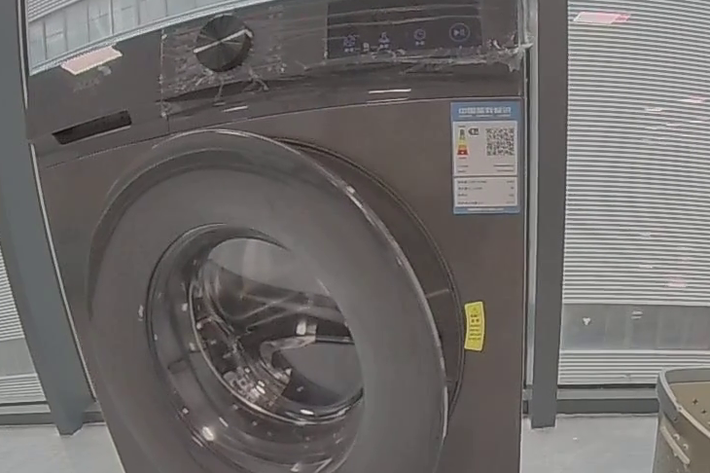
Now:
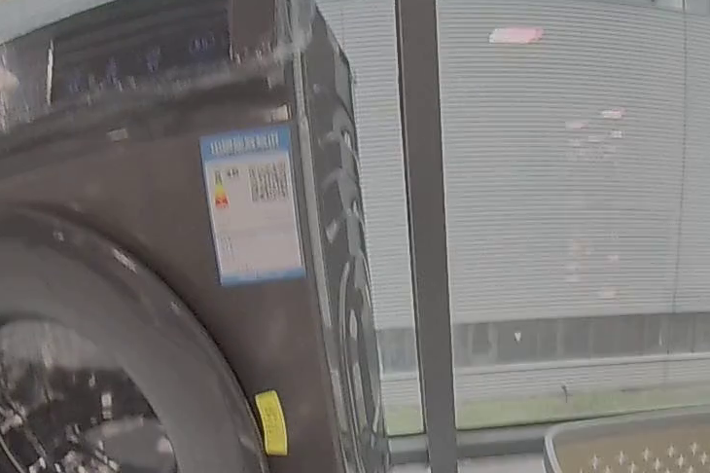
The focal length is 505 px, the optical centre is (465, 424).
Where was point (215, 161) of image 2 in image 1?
[461, 121]
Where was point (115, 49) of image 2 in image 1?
[383, 25]
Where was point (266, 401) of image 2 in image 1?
[473, 308]
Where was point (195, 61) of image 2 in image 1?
[452, 46]
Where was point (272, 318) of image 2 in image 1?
[489, 244]
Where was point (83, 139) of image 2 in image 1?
[350, 91]
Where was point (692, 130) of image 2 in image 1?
out of view
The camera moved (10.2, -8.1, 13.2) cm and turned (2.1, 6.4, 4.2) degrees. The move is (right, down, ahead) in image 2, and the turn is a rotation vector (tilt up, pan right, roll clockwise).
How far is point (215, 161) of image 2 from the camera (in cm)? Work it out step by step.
Match in image 1: (461, 121)
Lens distortion: too large to triangulate
Depth by eye ≈ 31.2 cm
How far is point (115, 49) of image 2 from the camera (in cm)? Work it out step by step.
Match in image 1: (383, 25)
Lens distortion: too large to triangulate
Depth by eye ≈ 26.1 cm
